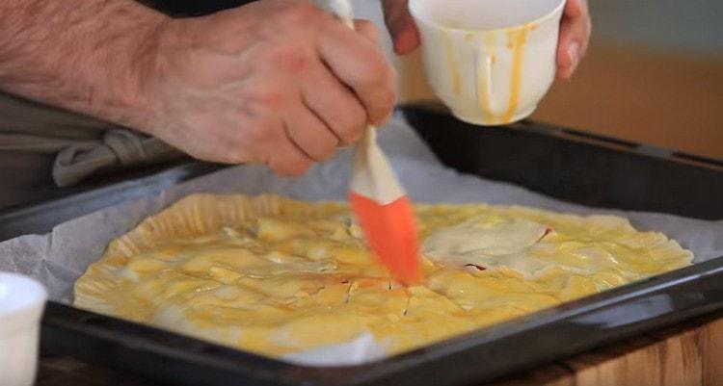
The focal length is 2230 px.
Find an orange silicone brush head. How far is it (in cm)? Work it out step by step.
Location: (390, 235)
Edges: (354, 192), (418, 283)
Apparent size = √((418 − 354)² + (283 − 192)²) = 111 px
True size ≈ 5.8 cm
Distance from the camera = focal length × true size / apparent size = 2230 × 5.8 / 111 = 116.5 cm
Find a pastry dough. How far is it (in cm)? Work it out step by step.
Location: (345, 286)
Edges: (75, 286), (687, 262)
Apparent size = √((687 − 75)² + (286 − 262)²) = 612 px
True size ≈ 32.7 cm
Distance from the camera = focal length × true size / apparent size = 2230 × 32.7 / 612 = 119.2 cm
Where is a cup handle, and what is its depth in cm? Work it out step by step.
Location: (484, 83)
Edges: (481, 50), (488, 119)
Apparent size = √((488 − 481)² + (119 − 50)²) = 69 px
True size ≈ 3.6 cm
Distance from the camera = focal length × true size / apparent size = 2230 × 3.6 / 69 = 116.3 cm
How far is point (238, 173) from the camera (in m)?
1.353
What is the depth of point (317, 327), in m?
1.058
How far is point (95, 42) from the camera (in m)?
1.159
